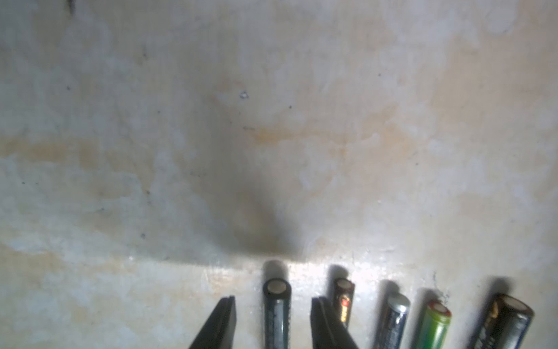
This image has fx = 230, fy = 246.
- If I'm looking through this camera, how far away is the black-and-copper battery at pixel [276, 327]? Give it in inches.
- about 4.1 in
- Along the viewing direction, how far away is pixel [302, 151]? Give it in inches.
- about 3.9 in
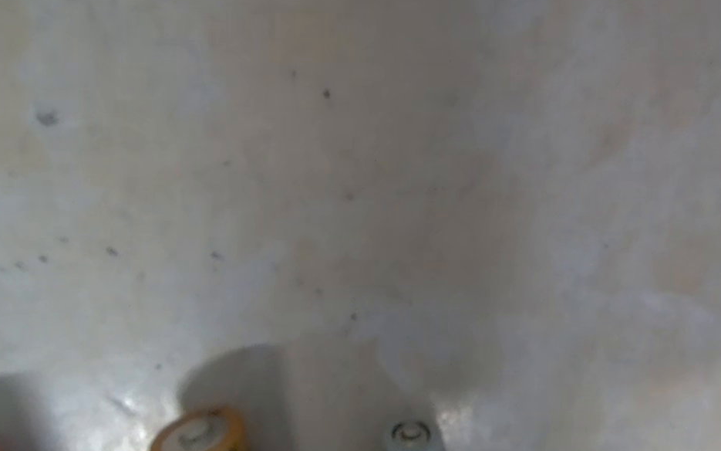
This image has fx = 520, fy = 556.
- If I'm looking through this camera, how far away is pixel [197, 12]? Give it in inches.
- about 2.9 in
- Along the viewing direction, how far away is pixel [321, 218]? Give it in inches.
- about 3.2 in
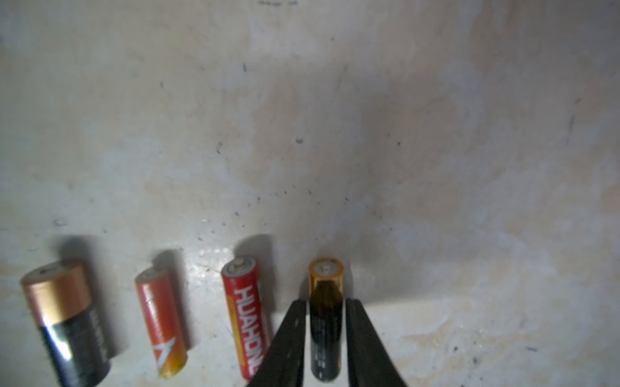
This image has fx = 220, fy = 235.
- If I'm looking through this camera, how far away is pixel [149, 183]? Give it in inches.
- about 3.1 in
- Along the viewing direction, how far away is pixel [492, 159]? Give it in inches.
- about 3.5 in
